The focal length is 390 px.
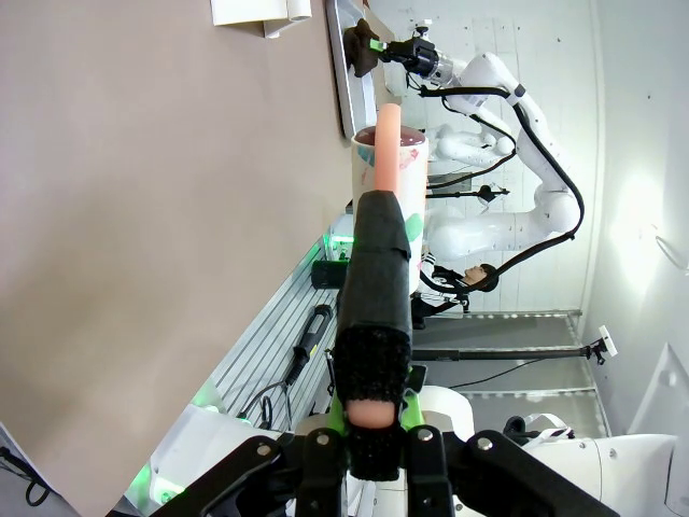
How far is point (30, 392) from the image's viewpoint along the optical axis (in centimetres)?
17.1

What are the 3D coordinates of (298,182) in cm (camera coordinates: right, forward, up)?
(-7.0, 58.2, 12.4)

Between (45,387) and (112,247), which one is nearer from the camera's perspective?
(45,387)

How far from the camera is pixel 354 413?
0.101 meters

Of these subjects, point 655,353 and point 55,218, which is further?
point 655,353

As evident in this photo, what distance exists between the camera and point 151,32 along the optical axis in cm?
26.3

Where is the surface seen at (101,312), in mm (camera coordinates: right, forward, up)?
(-170, 236, -34)

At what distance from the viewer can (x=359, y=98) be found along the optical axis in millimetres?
950

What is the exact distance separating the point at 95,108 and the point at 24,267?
0.122 m

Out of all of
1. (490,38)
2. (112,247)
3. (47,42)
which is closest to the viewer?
(47,42)

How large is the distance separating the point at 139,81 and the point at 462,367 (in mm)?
4054

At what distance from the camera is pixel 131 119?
25.8cm

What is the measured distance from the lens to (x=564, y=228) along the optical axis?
37.10 inches

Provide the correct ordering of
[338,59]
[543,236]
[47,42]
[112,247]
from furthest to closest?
[543,236] > [338,59] > [112,247] > [47,42]

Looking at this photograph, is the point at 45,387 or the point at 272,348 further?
the point at 272,348

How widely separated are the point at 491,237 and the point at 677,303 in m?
2.149

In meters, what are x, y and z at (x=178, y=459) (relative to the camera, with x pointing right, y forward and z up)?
(-0.213, 0.425, -0.249)

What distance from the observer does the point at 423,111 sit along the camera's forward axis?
3762 mm

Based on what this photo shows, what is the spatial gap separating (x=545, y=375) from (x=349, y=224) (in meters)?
3.387

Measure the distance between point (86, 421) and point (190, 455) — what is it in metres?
0.257

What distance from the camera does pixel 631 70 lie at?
2363 millimetres

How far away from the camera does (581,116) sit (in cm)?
329.6

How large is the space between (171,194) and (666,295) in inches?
122.18
